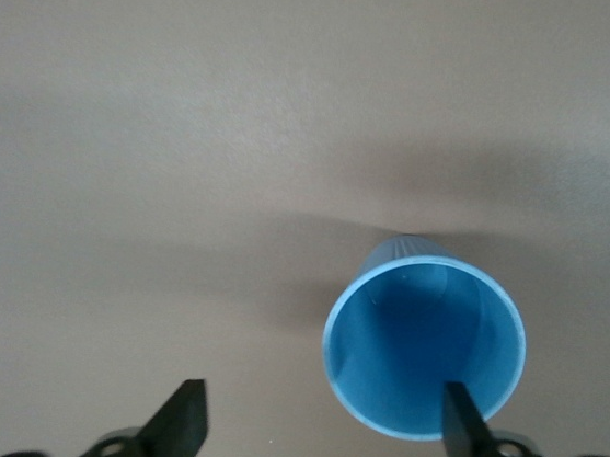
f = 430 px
**How far must the end effector travel sideways and vertically to aim directly at the blue cup?**
Right by 2.1 inches, up by 0.3 inches.

**What's the along-axis gap between the gripper tips and the blue cup?**
3.9 inches.

